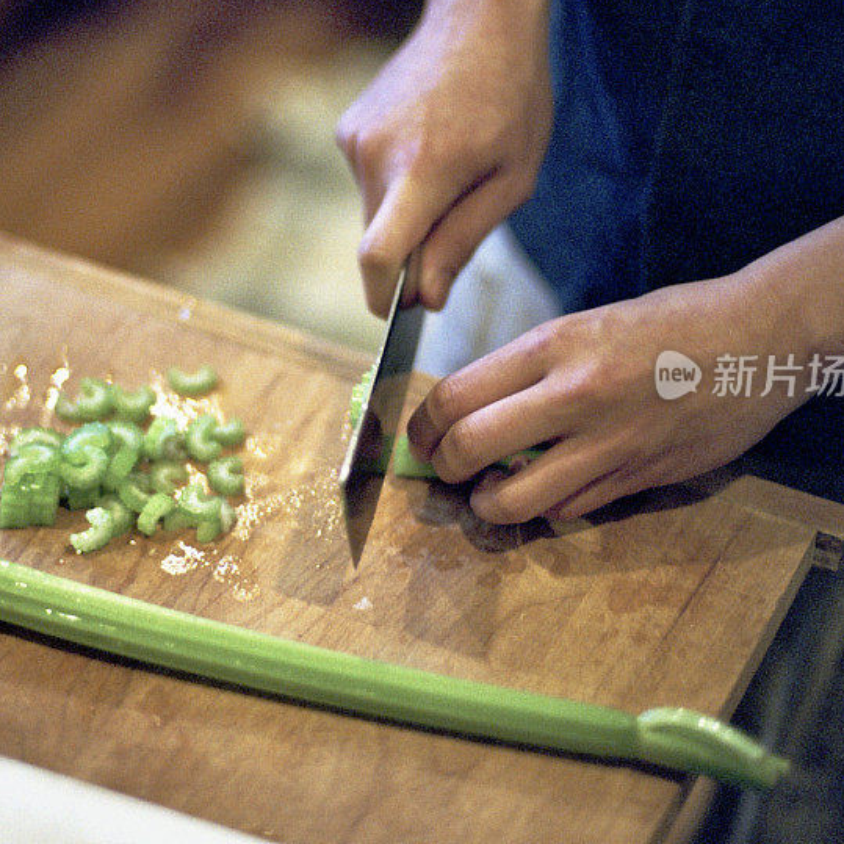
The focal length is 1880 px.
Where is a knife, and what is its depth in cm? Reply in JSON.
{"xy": [379, 418], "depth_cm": 77.9}
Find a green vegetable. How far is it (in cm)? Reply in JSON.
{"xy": [270, 652], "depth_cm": 71.9}
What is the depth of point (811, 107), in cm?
76.2
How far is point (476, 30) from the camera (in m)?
0.835
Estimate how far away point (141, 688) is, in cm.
72.3
